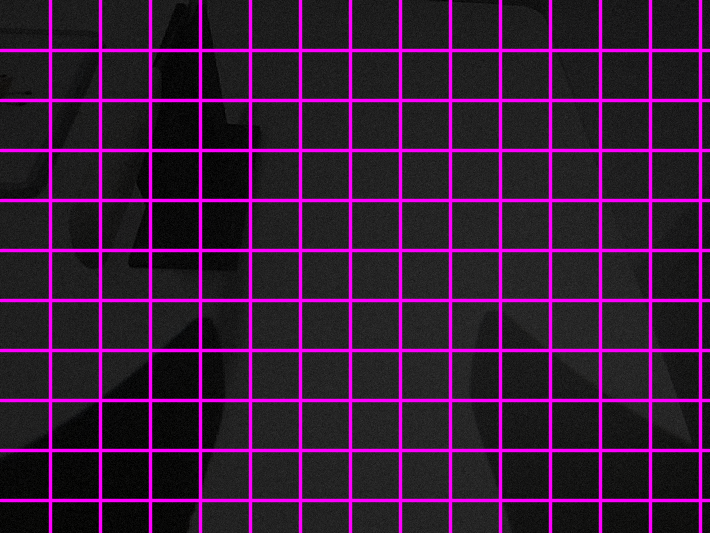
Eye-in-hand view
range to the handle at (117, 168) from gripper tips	189 mm.
